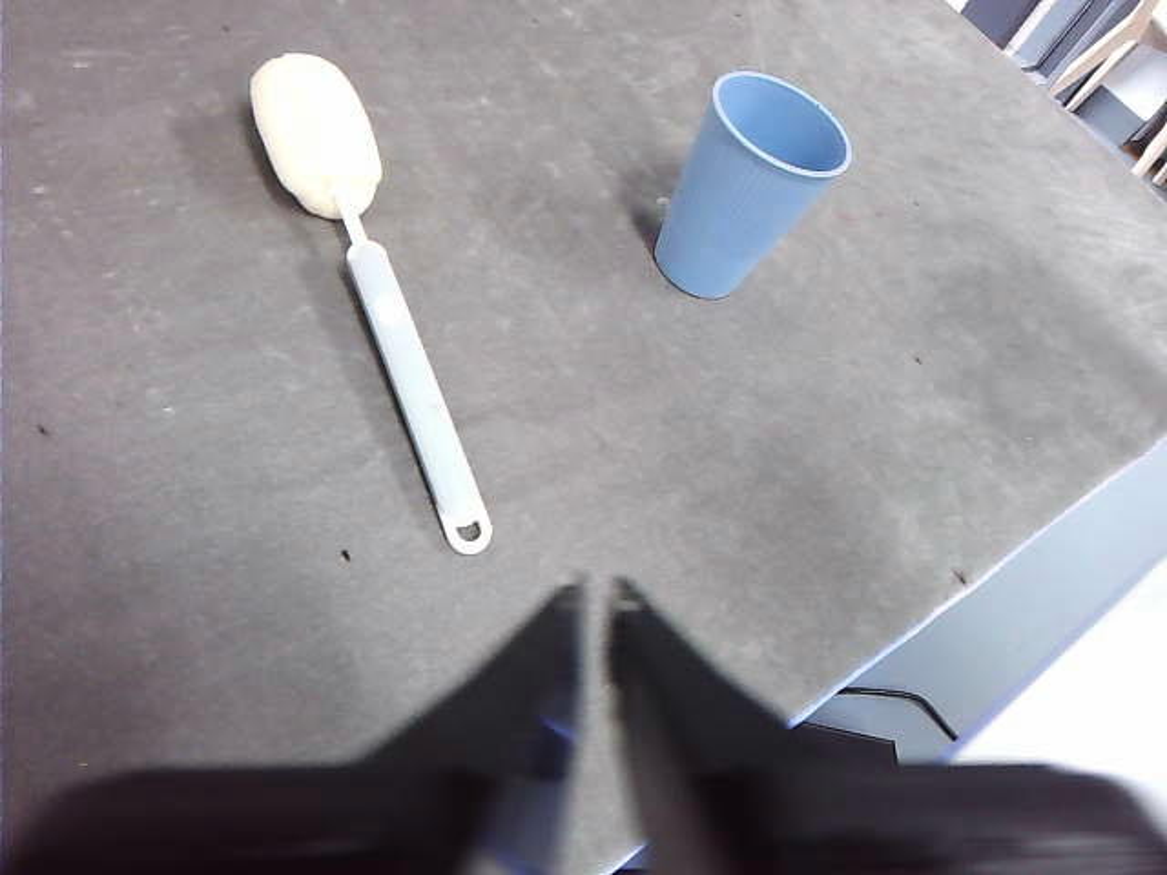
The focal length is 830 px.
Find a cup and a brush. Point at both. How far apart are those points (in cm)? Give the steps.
Cup: at (748, 183), depth ≈ 43.2 cm
Brush: at (411, 383), depth ≈ 37.6 cm
Difference across the image ≈ 19.6 cm
Depth difference = 43.2 − 37.6 = 5.6 cm
Distance = √(difference across the image² + depth difference²) = √(19.6² + 5.6²) = 20.4 cm
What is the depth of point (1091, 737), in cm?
42.4
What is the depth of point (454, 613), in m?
0.337
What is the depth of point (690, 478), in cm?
42.1
